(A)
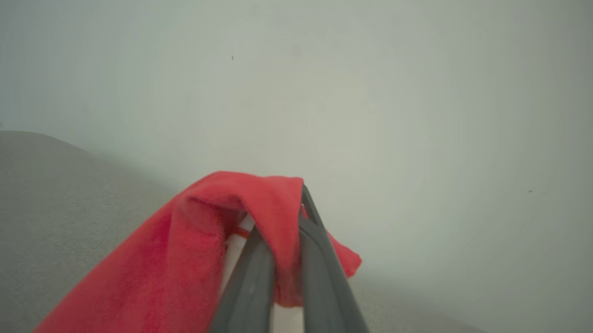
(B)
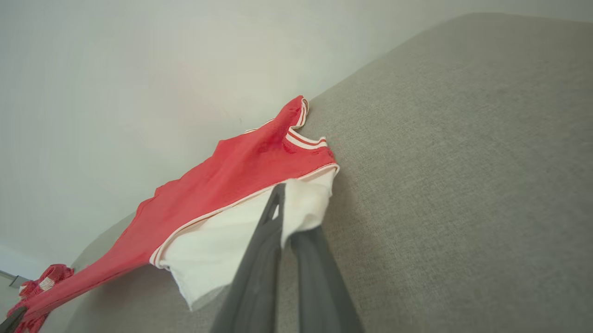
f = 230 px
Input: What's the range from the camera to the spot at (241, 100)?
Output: I'd say 550 mm.
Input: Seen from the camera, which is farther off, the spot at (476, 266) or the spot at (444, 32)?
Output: My answer is the spot at (444, 32).
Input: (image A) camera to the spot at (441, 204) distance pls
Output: 414 mm or so.
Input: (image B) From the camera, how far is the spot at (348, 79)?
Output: I'd say 378 mm.
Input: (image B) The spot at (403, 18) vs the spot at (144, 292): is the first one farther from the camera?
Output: Yes.
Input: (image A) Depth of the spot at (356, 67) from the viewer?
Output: 382 mm or so.
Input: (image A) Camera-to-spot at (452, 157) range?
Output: Maybe 385 mm.
